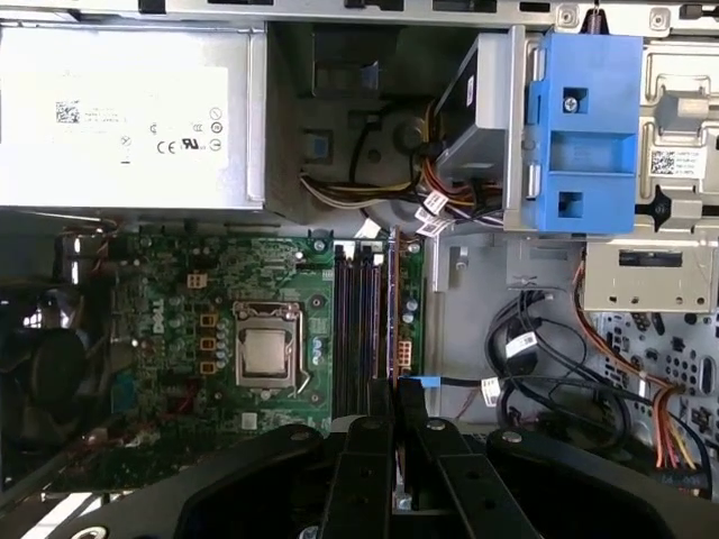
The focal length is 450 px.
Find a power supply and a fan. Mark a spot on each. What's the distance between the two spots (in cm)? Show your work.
Power supply: pixel (123, 117), depth ≈ 19.2 cm
Fan: pixel (51, 372), depth ≈ 23.8 cm
Difference in the image plane ≈ 13.8 cm
Depth difference = 23.8 − 19.2 = 4.6 cm
Total distance = √(difference in the image plane² + depth difference²) = √(13.8² + 4.6²) = 14.5 cm
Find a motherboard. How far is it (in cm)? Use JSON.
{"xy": [226, 292], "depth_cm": 34.0}
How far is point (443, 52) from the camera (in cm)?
22.3
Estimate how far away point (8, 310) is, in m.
0.204
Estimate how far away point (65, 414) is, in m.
0.251
